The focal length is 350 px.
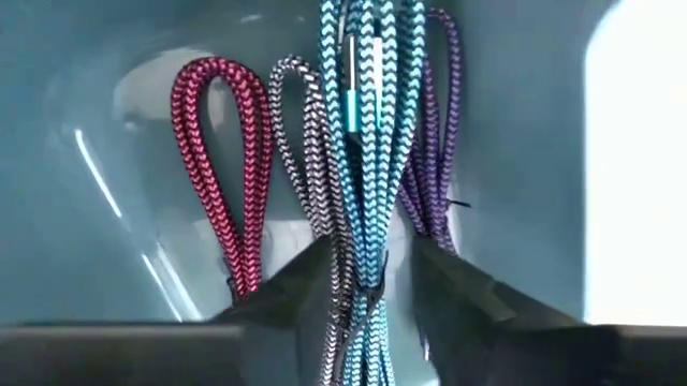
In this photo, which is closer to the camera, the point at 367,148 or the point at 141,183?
the point at 367,148

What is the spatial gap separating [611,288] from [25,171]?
25.0 cm

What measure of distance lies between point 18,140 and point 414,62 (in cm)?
11.7

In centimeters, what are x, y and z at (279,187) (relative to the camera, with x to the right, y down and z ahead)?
(-2.1, -0.2, 11.6)

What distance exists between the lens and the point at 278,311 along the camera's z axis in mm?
61

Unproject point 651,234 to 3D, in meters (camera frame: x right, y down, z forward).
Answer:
(0.150, 0.021, 0.167)

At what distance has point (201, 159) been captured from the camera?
10.4 cm

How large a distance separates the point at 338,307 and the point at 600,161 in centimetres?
13.0

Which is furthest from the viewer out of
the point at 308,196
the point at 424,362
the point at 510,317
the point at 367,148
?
the point at 424,362

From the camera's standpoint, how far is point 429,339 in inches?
3.56

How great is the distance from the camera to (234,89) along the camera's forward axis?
0.326ft

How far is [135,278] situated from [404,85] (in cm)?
11.1

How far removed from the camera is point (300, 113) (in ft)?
0.348

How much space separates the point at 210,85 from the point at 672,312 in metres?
0.255

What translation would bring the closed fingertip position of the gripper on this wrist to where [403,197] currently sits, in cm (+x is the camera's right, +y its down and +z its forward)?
(1.0, -1.6, 0.6)

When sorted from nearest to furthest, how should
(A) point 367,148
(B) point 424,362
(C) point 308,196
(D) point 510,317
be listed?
(D) point 510,317, (A) point 367,148, (C) point 308,196, (B) point 424,362

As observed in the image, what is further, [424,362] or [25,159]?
[424,362]

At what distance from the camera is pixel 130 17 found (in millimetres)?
97

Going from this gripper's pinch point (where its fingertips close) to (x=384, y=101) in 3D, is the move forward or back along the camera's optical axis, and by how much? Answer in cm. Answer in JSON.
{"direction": "back", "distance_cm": 2.6}

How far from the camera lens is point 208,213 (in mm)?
110

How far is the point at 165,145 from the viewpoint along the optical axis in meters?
0.105

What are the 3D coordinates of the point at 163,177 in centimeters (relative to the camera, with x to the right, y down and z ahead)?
(-5.6, -0.4, 10.9)

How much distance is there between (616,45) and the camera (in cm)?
13.1

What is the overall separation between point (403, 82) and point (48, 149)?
0.356 feet

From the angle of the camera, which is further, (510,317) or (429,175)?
(429,175)

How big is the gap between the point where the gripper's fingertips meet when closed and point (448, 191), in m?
0.036

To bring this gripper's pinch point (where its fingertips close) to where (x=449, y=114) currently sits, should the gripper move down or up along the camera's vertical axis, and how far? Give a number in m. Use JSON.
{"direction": "up", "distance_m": 0.043}
